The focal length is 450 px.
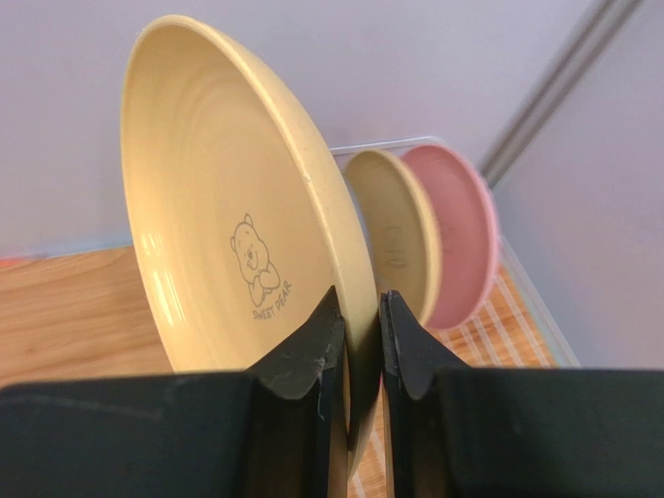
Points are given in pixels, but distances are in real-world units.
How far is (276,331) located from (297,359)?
11.6cm

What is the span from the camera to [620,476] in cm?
2.8

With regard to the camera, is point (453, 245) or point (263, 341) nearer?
point (263, 341)

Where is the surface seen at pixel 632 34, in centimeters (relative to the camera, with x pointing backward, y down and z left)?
(-42.1, -21.6, -30.2)

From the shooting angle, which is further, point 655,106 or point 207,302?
point 655,106

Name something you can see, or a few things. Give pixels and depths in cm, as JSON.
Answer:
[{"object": "cream plate", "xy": [398, 228], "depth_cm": 41.7}, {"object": "pink plate", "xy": [460, 238], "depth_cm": 44.5}, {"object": "dish rack", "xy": [508, 327], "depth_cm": 55.2}, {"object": "yellow plate", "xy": [231, 207], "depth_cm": 20.8}]

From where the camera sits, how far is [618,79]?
0.442m

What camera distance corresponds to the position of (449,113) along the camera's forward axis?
0.520m

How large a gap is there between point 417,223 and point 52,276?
378 mm

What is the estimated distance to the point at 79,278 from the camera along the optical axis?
1.587ft

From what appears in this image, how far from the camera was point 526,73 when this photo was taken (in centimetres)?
49.6

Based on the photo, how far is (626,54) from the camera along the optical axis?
42.9 cm

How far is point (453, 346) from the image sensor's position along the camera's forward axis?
525mm

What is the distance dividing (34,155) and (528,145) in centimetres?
54.4

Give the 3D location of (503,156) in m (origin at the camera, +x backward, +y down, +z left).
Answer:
(-0.599, -0.128, -0.239)

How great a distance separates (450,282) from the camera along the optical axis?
45.9 centimetres

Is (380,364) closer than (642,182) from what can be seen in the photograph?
Yes

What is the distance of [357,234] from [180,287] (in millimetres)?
173
